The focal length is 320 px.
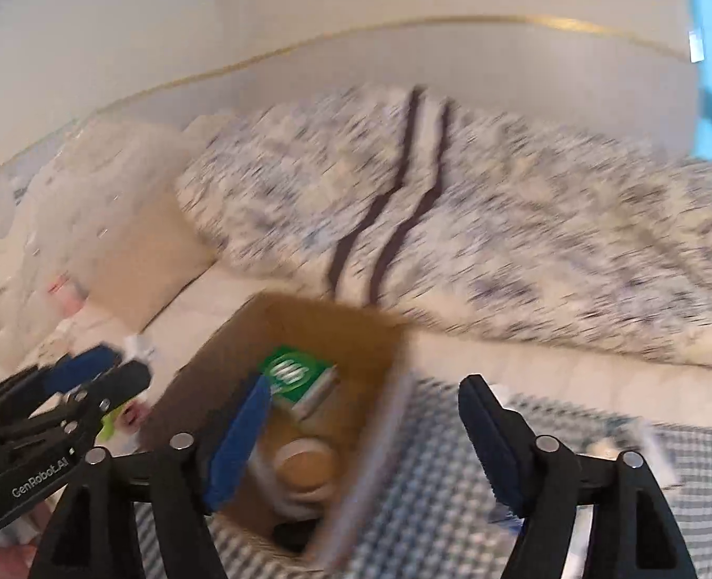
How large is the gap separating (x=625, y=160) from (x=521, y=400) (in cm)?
60.6

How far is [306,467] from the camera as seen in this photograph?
365mm

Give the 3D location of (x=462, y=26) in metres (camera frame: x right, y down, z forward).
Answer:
(0.357, -0.905, 0.795)

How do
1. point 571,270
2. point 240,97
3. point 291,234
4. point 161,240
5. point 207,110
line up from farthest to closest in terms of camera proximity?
point 240,97 > point 207,110 > point 161,240 > point 291,234 > point 571,270

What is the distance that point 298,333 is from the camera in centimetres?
45.0

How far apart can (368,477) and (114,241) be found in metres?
1.128

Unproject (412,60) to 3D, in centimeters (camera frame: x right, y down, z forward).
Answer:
(19.8, -83.5, 95.8)

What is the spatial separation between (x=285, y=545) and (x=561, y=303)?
488 mm

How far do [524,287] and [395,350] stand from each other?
0.796ft

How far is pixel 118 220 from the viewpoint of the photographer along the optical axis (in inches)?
36.57

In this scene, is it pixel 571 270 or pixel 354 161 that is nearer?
pixel 571 270

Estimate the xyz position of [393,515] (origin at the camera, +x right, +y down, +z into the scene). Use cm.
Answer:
(4.0, 25.4, 30.0)

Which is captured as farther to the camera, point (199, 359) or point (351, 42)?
point (351, 42)

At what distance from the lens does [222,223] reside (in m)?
0.758

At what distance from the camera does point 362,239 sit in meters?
0.633

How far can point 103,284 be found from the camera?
2.593ft

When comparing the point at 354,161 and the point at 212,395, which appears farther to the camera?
the point at 354,161

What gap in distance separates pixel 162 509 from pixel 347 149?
2.666 feet

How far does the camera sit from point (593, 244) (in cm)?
49.6

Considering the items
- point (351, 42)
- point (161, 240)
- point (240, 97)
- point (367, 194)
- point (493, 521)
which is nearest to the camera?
point (493, 521)

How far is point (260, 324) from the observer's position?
43.8 centimetres

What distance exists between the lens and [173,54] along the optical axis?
3.390ft

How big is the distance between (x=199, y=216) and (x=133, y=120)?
73.7cm
